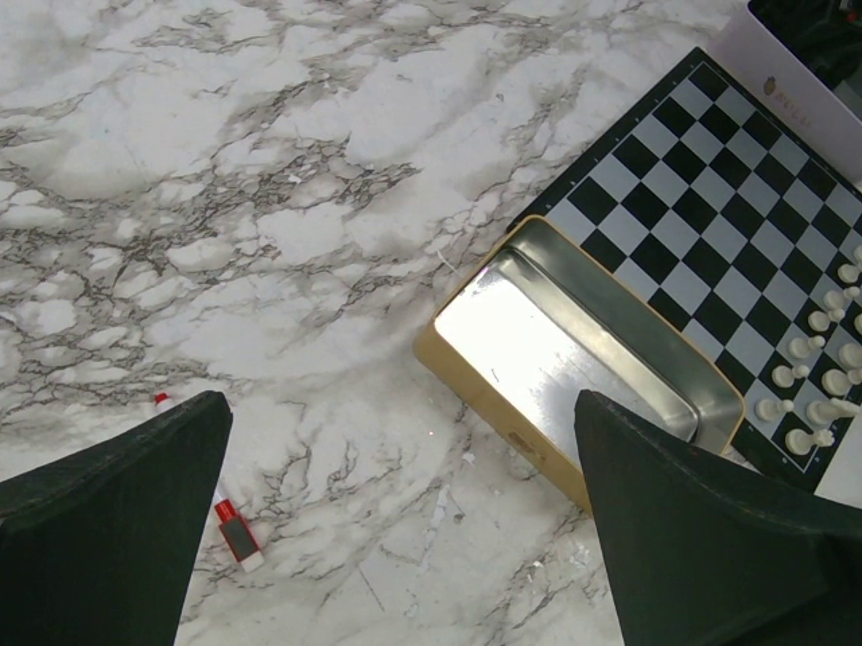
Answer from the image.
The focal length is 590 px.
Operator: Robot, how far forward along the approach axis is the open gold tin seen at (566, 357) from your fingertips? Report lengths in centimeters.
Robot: 16.5 centimeters
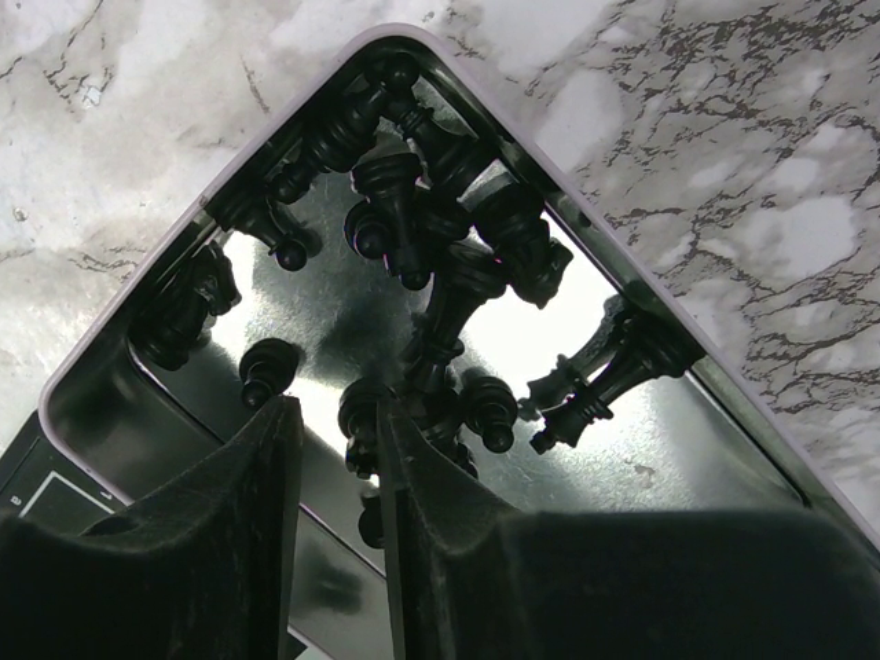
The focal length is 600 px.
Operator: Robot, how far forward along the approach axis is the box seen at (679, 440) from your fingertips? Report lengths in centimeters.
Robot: 0.7 centimeters
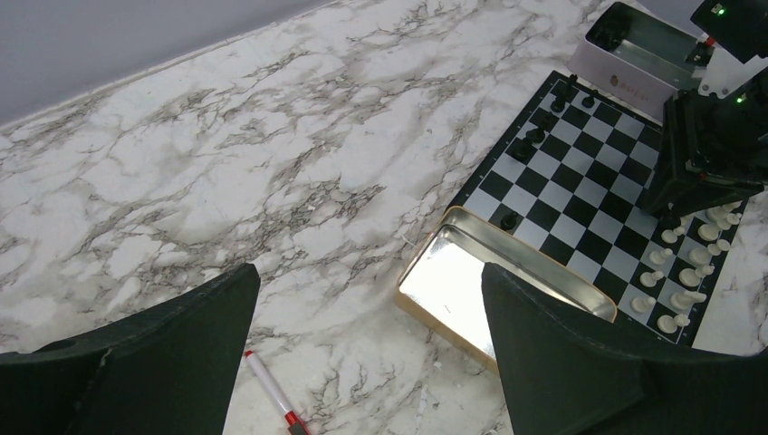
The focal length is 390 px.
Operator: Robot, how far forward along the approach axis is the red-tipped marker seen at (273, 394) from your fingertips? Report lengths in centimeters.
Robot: 3.3 centimeters
